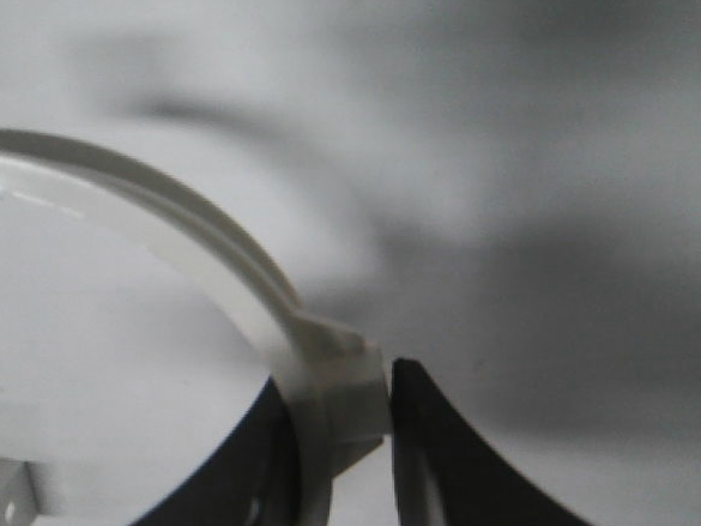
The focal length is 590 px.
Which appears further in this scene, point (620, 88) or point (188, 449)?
point (188, 449)

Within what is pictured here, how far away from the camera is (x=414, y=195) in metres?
0.146

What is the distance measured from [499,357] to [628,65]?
0.078 m

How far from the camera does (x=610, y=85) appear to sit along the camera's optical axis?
0.134m

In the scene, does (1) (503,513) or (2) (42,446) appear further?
(2) (42,446)

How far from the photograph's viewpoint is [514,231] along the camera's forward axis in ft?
0.484

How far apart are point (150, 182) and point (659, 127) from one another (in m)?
0.113

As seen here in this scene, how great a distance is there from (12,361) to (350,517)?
0.360 feet

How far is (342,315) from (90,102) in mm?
83

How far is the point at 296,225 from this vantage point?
0.495ft

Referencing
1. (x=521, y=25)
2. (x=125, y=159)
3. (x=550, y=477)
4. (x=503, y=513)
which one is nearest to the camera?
(x=503, y=513)

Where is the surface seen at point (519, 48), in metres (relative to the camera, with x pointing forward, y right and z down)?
(0.133, 0.038, -0.048)

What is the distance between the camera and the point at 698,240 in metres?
0.145

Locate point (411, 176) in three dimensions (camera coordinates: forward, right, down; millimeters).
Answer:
(145, 15, -21)

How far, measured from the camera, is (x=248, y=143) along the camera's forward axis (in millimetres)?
145

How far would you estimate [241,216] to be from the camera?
15.1cm

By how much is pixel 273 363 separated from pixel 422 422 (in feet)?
0.082

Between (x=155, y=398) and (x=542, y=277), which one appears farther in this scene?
(x=155, y=398)

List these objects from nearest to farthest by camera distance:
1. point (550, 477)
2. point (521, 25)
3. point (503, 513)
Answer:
point (503, 513), point (521, 25), point (550, 477)

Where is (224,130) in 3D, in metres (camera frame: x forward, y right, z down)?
(0.144, -0.031, -0.033)

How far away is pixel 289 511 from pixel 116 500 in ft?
0.466

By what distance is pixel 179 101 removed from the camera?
14.2cm

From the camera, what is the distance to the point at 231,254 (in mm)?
95
